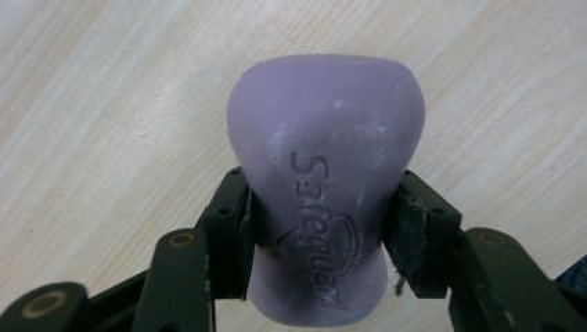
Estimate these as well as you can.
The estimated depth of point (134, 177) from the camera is 4.8 in.
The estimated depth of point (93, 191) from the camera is 4.9 in.
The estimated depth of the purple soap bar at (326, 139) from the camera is 2.6 in.
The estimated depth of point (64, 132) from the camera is 4.7 in.
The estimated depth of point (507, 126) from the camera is 4.7 in.
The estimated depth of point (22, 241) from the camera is 5.1 in.
